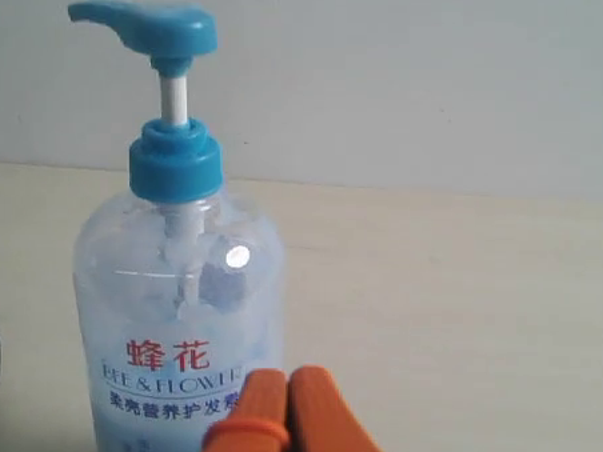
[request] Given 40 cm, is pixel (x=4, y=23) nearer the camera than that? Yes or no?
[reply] No
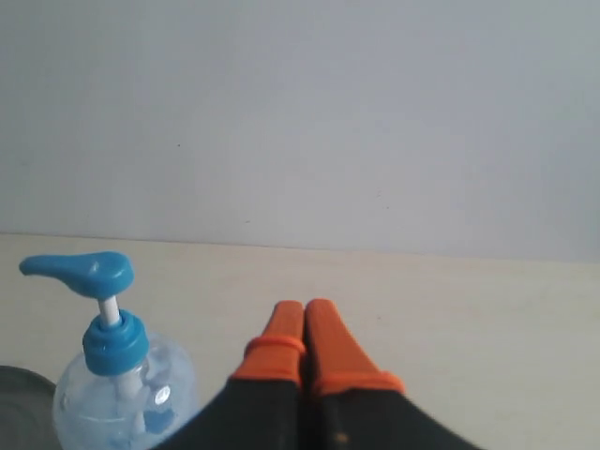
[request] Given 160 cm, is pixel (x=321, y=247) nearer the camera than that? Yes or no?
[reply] Yes
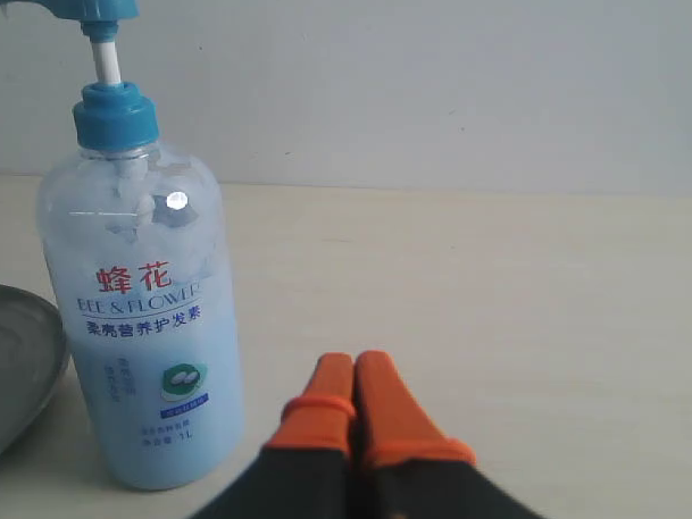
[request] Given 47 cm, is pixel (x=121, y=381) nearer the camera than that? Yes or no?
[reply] Yes
